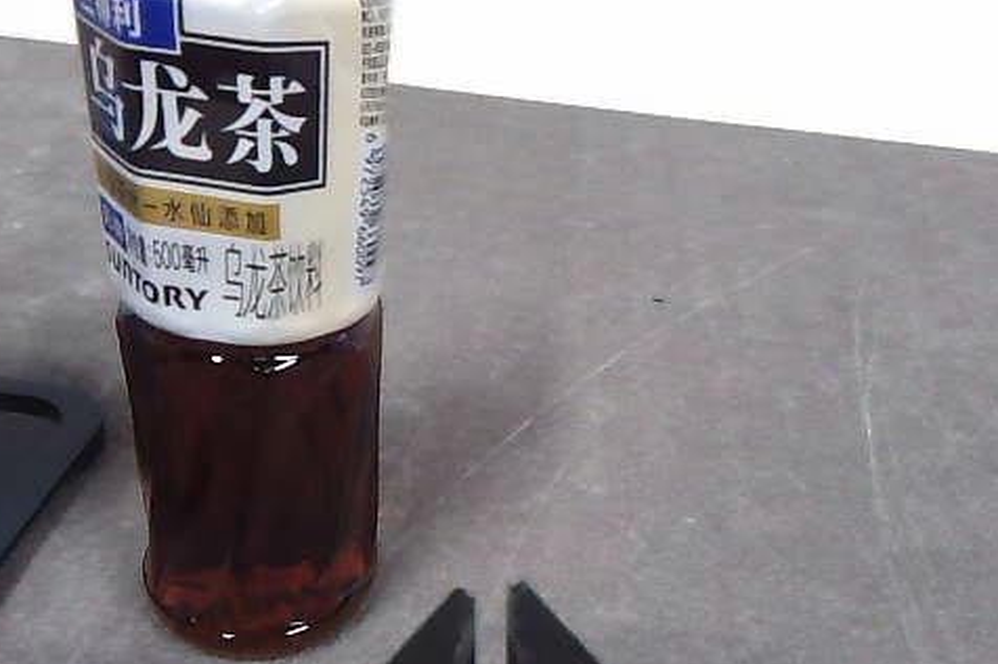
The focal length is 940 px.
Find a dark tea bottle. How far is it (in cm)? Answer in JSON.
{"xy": [233, 9], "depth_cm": 16.2}
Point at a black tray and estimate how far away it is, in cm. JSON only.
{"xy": [5, 438], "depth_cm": 31.0}
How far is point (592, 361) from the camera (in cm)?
39.3
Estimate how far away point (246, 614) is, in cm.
24.3
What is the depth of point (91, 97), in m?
0.18
